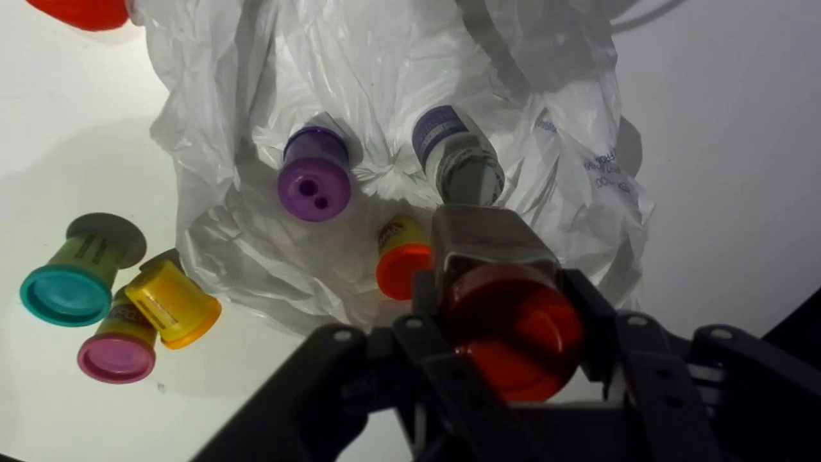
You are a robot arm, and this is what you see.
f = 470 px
hey which is further back, the orange lid @ <406, 260> or the purple cup @ <315, 180>
It's the orange lid.
hey which is further back, the red cap @ <511, 325> or the white plastic bottle @ <457, 156>
It's the white plastic bottle.
I'm curious how wide the purple cup @ <315, 180> is.
4.1 cm, roughly.
